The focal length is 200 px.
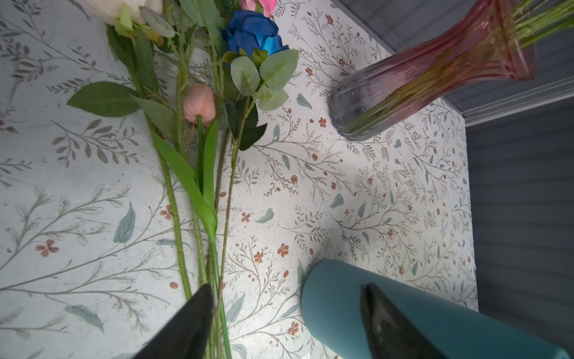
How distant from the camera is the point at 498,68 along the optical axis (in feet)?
0.618

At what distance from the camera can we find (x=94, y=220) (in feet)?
0.585

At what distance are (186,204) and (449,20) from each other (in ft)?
2.004

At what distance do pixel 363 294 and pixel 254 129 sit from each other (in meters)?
0.184

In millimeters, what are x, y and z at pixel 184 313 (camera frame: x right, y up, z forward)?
(-38, -46, 74)

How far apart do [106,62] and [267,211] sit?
0.731ft

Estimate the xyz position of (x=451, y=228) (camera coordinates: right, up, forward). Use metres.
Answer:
(0.436, -0.121, 0.531)

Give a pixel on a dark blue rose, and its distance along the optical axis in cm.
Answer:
[251,31], 20.8 cm

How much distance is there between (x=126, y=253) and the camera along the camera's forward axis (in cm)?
18.7

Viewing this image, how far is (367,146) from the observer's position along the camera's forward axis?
0.390 meters

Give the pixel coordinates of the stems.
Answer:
(175, 207)

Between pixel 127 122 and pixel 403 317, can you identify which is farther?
pixel 127 122

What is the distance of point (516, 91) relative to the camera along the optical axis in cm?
59.3

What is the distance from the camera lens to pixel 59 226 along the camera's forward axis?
167 millimetres

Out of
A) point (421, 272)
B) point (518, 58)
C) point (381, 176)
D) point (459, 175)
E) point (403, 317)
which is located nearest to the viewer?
point (403, 317)

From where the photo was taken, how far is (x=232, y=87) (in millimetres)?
246

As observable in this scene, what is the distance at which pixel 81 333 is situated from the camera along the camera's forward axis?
0.167 meters

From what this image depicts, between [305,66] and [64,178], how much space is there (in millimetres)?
321

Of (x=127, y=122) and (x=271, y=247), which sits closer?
(x=127, y=122)
